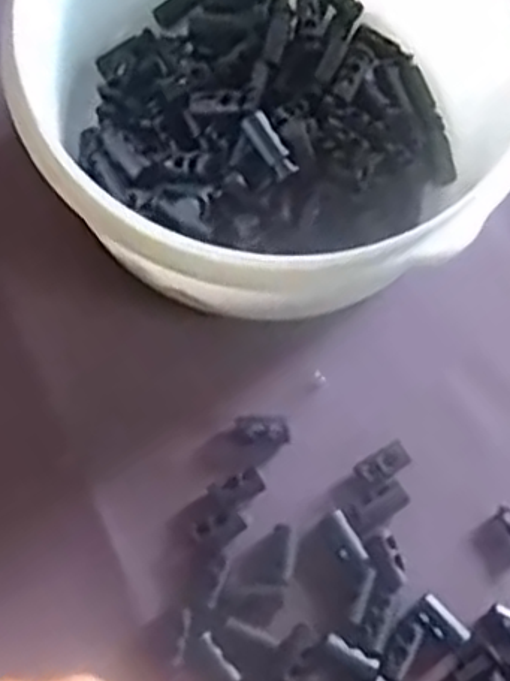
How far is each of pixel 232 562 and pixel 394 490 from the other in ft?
0.19

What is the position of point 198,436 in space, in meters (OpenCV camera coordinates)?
(-0.020, 0.033, 0.323)

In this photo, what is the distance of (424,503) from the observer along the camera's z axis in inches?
12.49

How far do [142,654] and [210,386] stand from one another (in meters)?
0.09

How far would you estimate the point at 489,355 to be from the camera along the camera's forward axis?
32.9 centimetres

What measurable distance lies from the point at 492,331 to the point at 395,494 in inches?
2.70

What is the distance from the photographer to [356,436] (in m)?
0.32

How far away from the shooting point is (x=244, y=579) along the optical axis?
0.993 ft

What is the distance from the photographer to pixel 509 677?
29.8cm

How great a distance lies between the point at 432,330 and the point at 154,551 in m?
0.12

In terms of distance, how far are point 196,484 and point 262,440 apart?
27mm

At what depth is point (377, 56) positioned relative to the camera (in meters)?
0.35

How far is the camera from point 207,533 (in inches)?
12.04

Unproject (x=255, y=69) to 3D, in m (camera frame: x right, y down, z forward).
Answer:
(0.000, -0.098, 0.341)

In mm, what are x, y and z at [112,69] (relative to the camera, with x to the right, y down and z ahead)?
(-53, -100, 346)

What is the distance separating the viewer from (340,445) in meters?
0.32

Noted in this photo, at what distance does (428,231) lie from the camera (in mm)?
266
